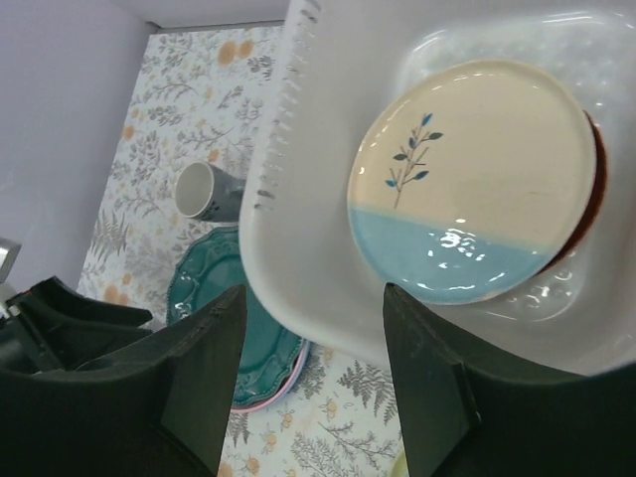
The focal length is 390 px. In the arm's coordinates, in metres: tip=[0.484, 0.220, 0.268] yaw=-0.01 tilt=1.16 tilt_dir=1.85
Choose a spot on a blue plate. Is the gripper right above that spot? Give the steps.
Blue plate: pixel (211, 267)
Going straight down, the gripper lands at: (463, 309)
Gap right in the picture ≈ -0.295 m
Gap up in the picture ≈ 0.054 m
Picture right, in the arm's axes = (cos(yaw), sin(yaw)) = (cos(-0.01), sin(-0.01)) = (1.000, -0.010)
Picture up, in the arm's axes = (-sin(yaw), cos(yaw)) = (0.010, 1.000)
Move = gap right * picture right + gap up * picture up = -0.295 * (1.000, -0.010) + 0.054 * (0.010, 1.000) = (-0.294, 0.057) m
New position = tip + move = (0.484, 0.220) + (-0.294, 0.057) = (0.190, 0.277) m
Length of the move = sqrt((-0.294)^2 + 0.057^2) = 0.299 m
Lined up (within 0.02 m)? 0.299 >= 0.02, so no
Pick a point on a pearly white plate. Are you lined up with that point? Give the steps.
Pearly white plate: pixel (471, 181)
Going straight down, the gripper lands at: (463, 309)
Gap right in the picture ≈ 0.023 m
Gap up in the picture ≈ 0.101 m
Picture right, in the arm's axes = (cos(yaw), sin(yaw)) = (cos(-0.01), sin(-0.01)) = (1.000, -0.010)
Picture up, in the arm's axes = (-sin(yaw), cos(yaw)) = (0.010, 1.000)
Move = gap right * picture right + gap up * picture up = 0.023 * (1.000, -0.010) + 0.101 * (0.010, 1.000) = (0.024, 0.101) m
New position = tip + move = (0.484, 0.220) + (0.024, 0.101) = (0.508, 0.321) m
Length of the move = sqrt(0.024^2 + 0.101^2) = 0.104 m
Lined up (within 0.02 m)? 0.104 >= 0.02, so no
